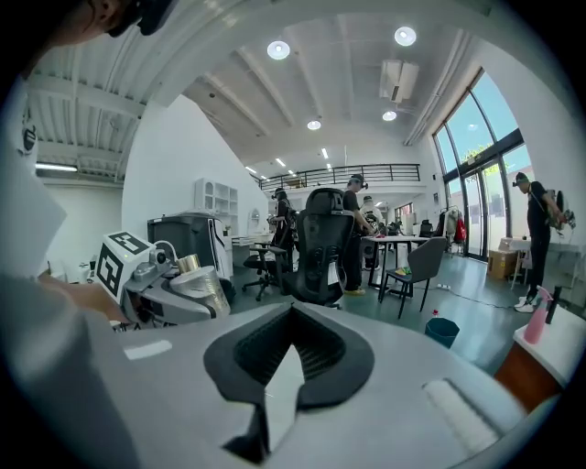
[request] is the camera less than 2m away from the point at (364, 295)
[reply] yes
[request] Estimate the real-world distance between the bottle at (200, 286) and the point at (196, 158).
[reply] That's roughly 2.89m.
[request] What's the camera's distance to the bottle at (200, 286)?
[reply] Approximately 0.14m.
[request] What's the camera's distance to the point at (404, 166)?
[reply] About 4.14m.
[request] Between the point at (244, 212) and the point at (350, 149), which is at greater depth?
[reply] My answer is the point at (350, 149).
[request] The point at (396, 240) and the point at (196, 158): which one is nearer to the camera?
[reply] It's the point at (396, 240).
